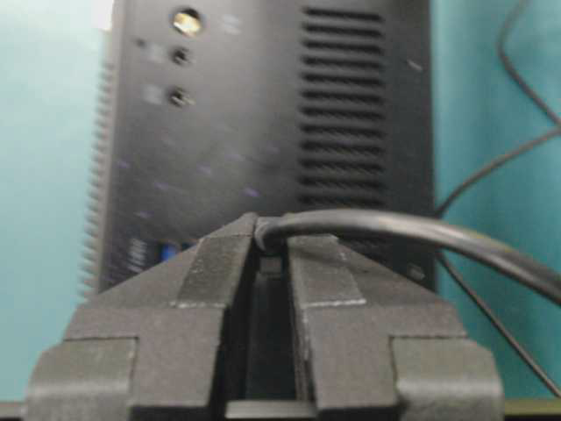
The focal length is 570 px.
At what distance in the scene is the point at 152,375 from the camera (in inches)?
2.95

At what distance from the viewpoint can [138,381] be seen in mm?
74

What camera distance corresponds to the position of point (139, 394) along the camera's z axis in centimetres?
7.2

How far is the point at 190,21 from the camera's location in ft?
0.61

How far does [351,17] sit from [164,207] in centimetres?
9.1

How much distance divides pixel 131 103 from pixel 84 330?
11.2 cm

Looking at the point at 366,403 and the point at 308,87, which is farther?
the point at 308,87

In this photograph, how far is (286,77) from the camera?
187 mm

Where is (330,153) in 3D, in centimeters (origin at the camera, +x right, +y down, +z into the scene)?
(1.7, -2.2, 18.6)

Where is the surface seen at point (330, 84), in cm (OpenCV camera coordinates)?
(1.8, -4.4, 18.7)

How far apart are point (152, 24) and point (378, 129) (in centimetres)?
8.0

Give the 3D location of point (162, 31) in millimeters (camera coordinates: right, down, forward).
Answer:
(-37, -61, 184)

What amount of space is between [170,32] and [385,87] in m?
0.07

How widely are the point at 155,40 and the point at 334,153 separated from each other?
0.07 m

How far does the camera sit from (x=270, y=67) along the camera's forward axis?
18.8 centimetres

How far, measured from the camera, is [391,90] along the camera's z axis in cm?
18.8

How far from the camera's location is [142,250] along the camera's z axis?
174 mm

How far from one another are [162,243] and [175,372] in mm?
103

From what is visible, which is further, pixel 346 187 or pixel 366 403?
pixel 346 187

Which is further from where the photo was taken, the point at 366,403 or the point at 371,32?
the point at 371,32

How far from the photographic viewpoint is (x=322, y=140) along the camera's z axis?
184mm
